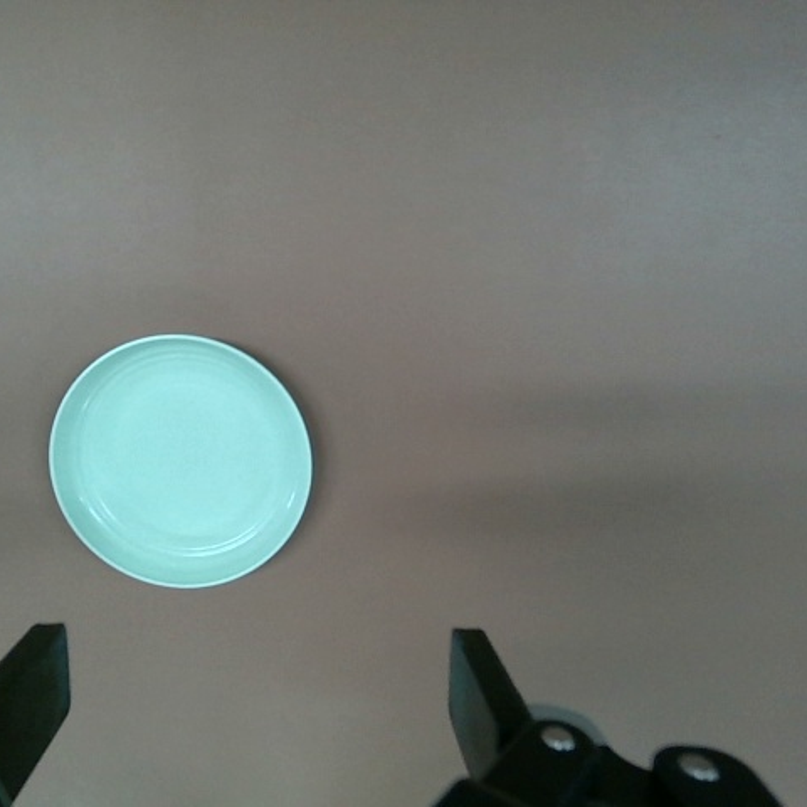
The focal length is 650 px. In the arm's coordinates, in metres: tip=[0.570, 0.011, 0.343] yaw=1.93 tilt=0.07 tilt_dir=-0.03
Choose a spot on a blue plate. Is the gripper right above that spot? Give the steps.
Blue plate: at (182, 453)
Spot straight below the gripper: (300, 410)
Gap right in the image ~ -0.093 m
Gap up in the image ~ -0.038 m
Image right, in the arm's axes = (cos(yaw), sin(yaw)) = (cos(1.93), sin(1.93)) = (-0.352, 0.936)
Image up, in the arm's axes = (-sin(yaw), cos(yaw)) = (-0.936, -0.352)
Move = gap right * image right + gap up * image up = -0.093 * (-0.352, 0.936) + (-0.038) * (-0.936, -0.352) = (0.068, -0.074) m
New position = tip + move = (0.570, 0.011) + (0.068, -0.074) = (0.638, -0.063) m
Length of the move = sqrt(0.068**2 + (-0.074)**2) = 0.100 m
Lined up (within 0.02 m)? 0.100 >= 0.02, so no
